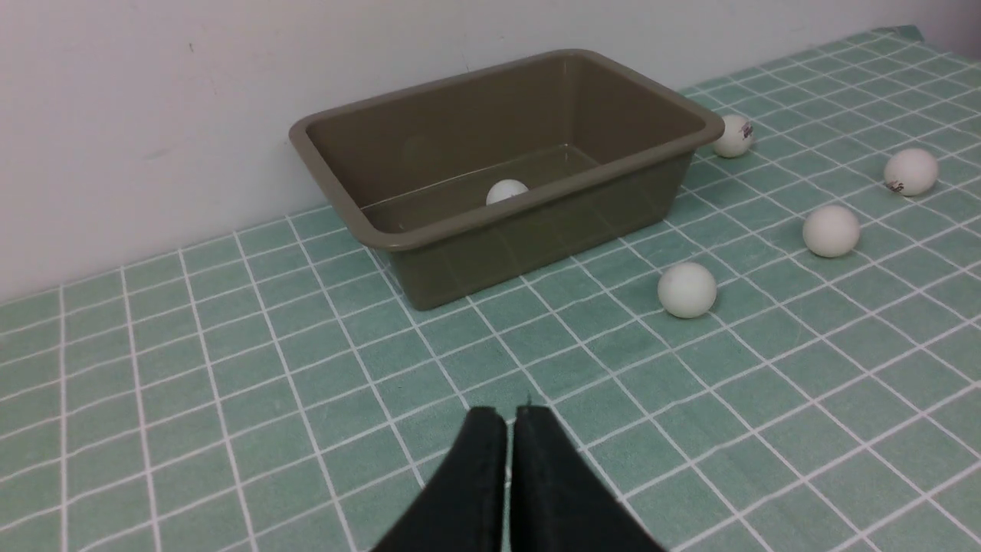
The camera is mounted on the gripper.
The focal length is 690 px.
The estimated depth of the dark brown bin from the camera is sixty-eight centimetres.
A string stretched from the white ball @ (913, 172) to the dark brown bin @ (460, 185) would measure forty centimetres.
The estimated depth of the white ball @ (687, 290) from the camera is forty-eight centimetres.
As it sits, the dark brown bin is nine centimetres tall.
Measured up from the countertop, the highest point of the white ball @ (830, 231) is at four centimetres.
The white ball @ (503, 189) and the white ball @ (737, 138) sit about twenty-four centimetres from each other.
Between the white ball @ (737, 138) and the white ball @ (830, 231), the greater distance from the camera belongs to the white ball @ (737, 138).
